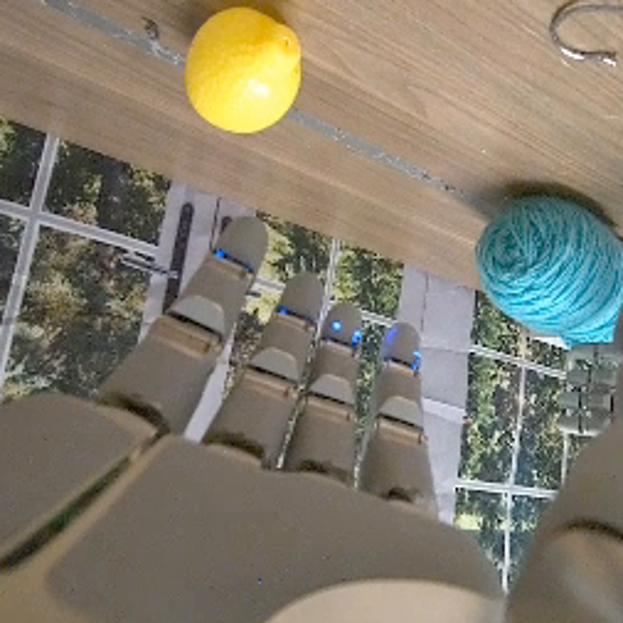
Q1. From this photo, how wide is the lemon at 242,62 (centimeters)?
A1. 7 centimeters

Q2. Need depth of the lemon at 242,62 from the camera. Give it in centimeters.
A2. 30 centimeters

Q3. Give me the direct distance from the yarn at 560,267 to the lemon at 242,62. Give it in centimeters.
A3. 28 centimeters

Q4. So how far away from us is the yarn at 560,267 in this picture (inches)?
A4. 18 inches

